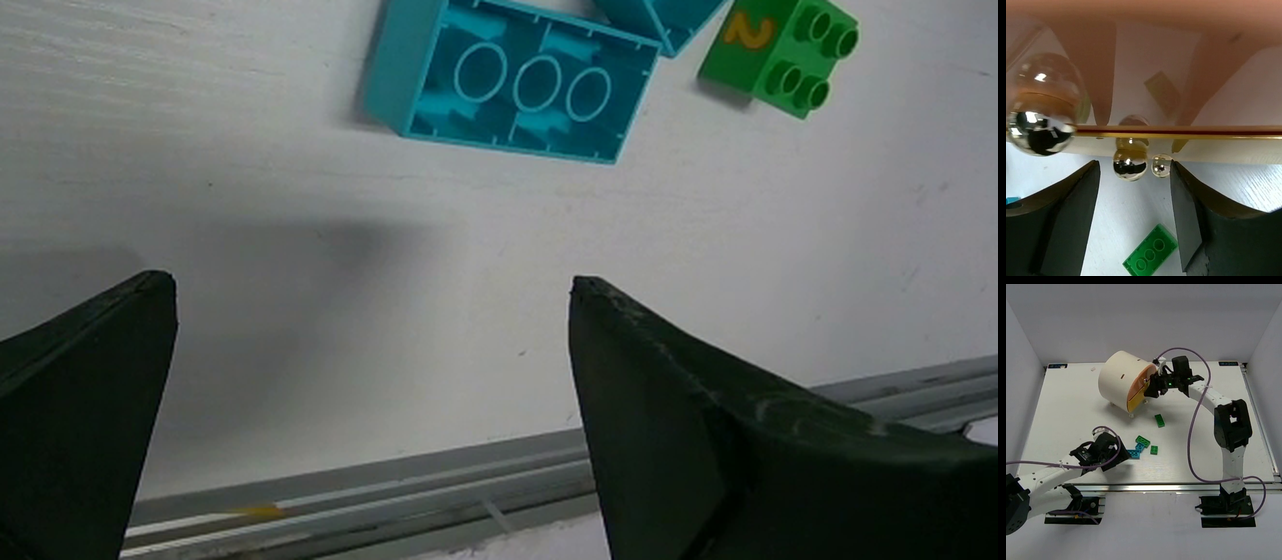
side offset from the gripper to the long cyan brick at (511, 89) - Right by 1.2 in
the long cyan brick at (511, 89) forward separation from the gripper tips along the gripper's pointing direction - 1.7 in
